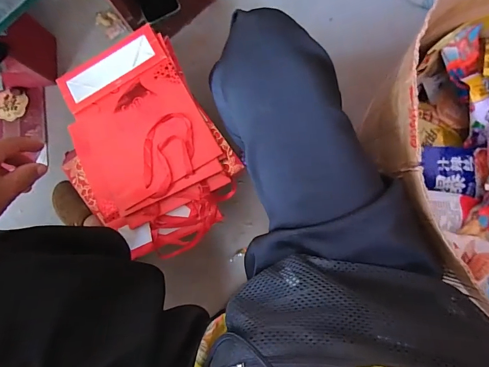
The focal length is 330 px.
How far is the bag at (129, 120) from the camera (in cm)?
56.3
